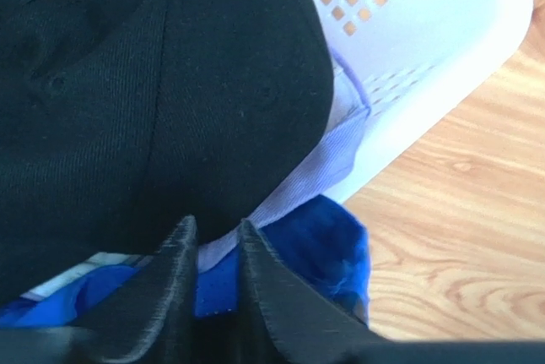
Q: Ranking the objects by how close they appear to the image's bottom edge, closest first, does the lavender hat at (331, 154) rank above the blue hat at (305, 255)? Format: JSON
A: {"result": "no"}
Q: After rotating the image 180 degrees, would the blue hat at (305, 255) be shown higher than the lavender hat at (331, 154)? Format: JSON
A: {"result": "yes"}
